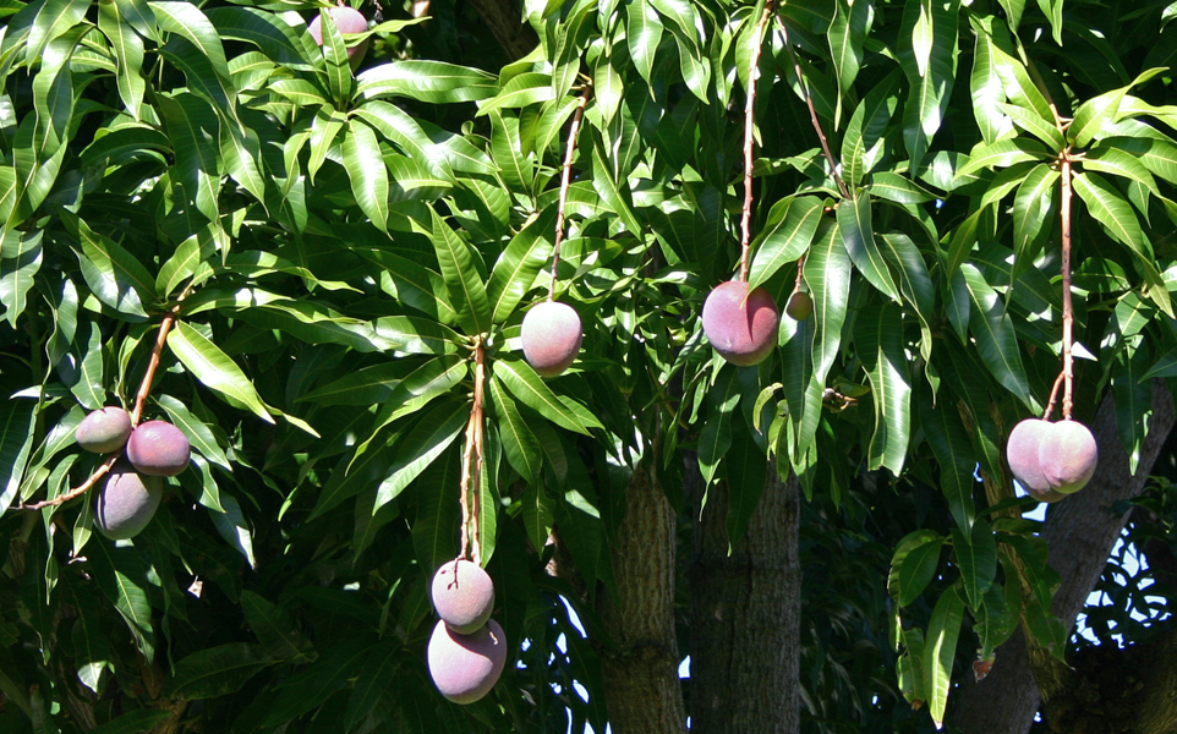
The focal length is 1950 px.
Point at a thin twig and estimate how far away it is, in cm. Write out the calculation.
Location: (1066, 294)
Edge pixels: (1066, 152), (1068, 418)
Size in pixels = sqrt((1068 - 1066)^2 + (418 - 152)^2) = 266 px
Physical size ≈ 25.7 cm
Distance = focal length * physical size / size in pixels = 1950 * 25.7 / 266 = 188.4 cm
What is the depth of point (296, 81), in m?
2.386
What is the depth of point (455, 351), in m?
2.300
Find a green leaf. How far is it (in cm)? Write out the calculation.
Location: (886, 384)
Edge pixels: (880, 307), (896, 475)
Size in pixels = sqrt((896 - 880)^2 + (475 - 307)^2) = 169 px
Physical size ≈ 19.0 cm
Distance = focal length * physical size / size in pixels = 1950 * 19.0 / 169 = 219.2 cm
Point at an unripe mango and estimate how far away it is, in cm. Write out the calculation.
Location: (466, 661)
Edge pixels: (433, 683), (504, 636)
Size in pixels = sqrt((504 - 433)^2 + (683 - 636)^2) = 85 px
Physical size ≈ 8.9 cm
Distance = focal length * physical size / size in pixels = 1950 * 8.9 / 85 = 204.2 cm
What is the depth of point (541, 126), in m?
2.413
